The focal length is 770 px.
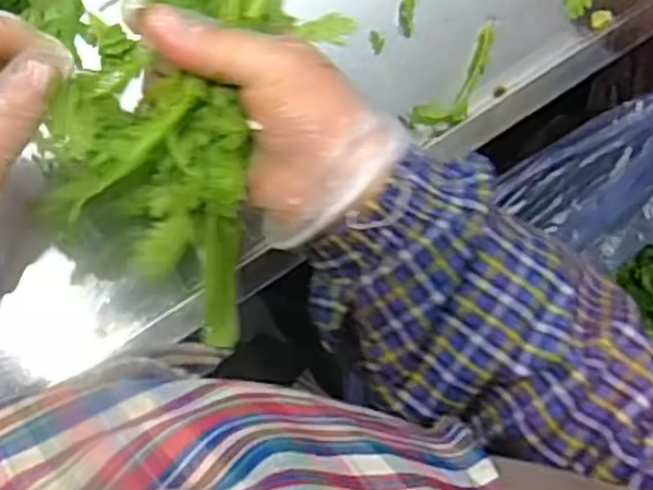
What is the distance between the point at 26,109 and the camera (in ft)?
0.95

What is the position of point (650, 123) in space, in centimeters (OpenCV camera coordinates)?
(20.2, -8.0, 54.5)

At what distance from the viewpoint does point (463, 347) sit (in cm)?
32.1

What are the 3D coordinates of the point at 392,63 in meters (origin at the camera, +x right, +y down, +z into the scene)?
(0.039, -0.115, 0.499)

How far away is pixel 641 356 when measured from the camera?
329 millimetres

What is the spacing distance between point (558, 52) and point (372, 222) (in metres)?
0.27

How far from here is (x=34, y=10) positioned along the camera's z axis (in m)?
0.42

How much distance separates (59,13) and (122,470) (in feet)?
0.99

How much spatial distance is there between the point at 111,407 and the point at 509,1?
38.9cm

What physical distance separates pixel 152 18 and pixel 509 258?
0.17m

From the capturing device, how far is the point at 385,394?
332 mm

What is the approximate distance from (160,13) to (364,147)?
9.7cm

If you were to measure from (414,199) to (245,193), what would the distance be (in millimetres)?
70

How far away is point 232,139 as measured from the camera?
1.041ft

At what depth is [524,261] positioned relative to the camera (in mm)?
324

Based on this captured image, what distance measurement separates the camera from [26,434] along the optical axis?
0.24m

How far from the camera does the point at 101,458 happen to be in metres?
0.23

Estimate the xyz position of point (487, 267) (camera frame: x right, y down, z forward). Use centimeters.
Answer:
(5.9, 0.8, 31.7)
